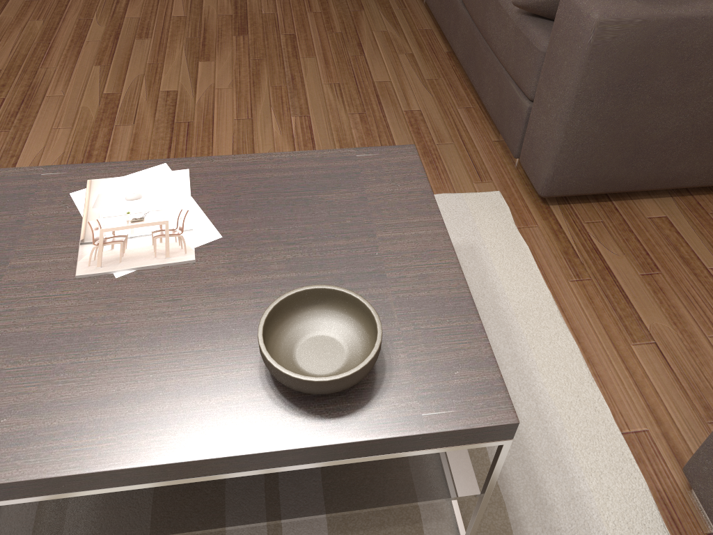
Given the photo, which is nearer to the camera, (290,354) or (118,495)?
(290,354)

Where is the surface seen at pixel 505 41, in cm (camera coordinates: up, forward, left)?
(90, 247, -59)

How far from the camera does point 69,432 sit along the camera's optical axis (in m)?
1.02

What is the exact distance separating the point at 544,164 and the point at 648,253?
0.48 metres

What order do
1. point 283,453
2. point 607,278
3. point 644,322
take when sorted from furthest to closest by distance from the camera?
point 607,278, point 644,322, point 283,453

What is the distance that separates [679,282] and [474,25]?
149cm

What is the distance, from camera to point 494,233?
2.25 meters

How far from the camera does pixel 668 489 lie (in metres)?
1.57

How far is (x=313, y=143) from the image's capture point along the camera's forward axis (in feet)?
8.67

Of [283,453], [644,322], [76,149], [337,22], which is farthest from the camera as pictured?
[337,22]

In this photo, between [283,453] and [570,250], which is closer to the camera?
[283,453]

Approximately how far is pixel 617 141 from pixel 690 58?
334 millimetres

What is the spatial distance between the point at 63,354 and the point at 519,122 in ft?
6.21

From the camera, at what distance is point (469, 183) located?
247 centimetres

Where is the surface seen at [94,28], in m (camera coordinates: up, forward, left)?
(1.31, 3.38, 1.44)

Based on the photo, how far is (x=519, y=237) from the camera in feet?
7.34

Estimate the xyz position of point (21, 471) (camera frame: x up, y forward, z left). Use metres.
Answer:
(-0.32, 0.97, 0.53)

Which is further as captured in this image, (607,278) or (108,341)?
(607,278)

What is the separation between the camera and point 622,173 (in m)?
2.27

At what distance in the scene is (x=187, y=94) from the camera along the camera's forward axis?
2.91 meters

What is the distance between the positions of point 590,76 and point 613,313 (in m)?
0.76

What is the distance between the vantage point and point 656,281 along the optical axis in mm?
2106

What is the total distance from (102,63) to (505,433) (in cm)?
286
